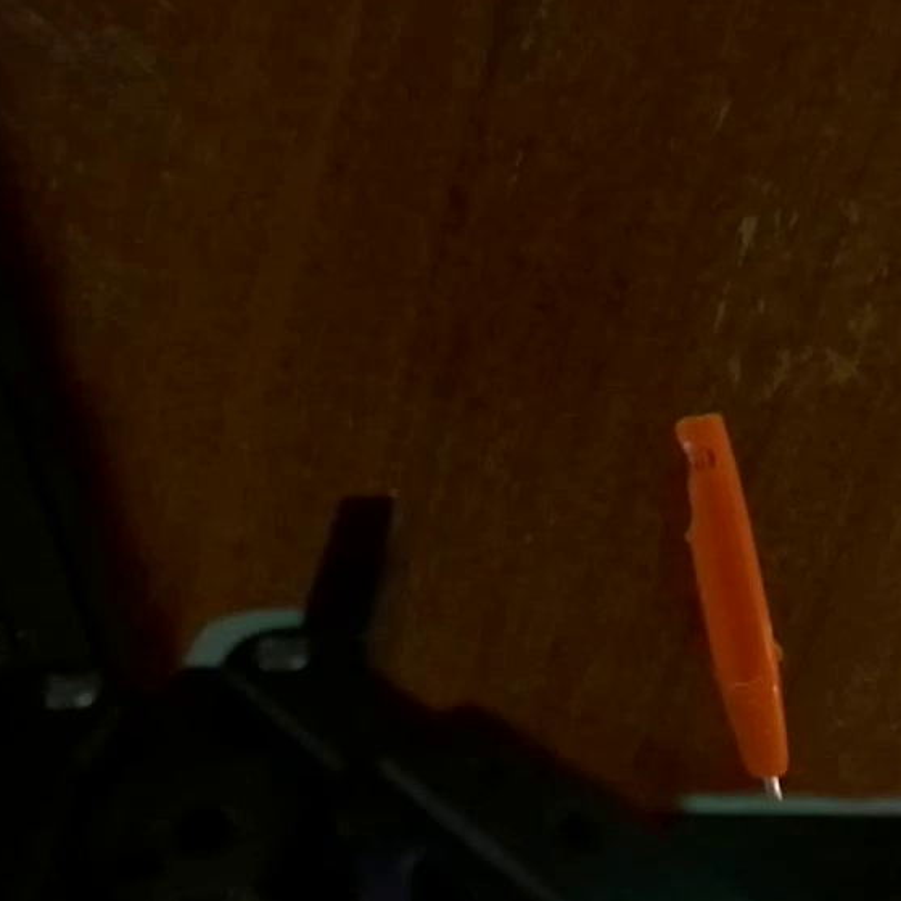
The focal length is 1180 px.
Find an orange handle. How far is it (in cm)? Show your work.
Position in the image: (724, 544)
Opposite edges: (696, 415), (770, 778)
Apparent size = sqrt((770 - 696)^2 + (778 - 415)^2) = 370 px
Actual size ≈ 10.4 cm
Depth = focal length * actual size / apparent size = 1180 * 10.4 / 370 = 33.2 cm
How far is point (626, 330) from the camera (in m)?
0.351
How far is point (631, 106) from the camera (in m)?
0.339
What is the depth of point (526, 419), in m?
0.357
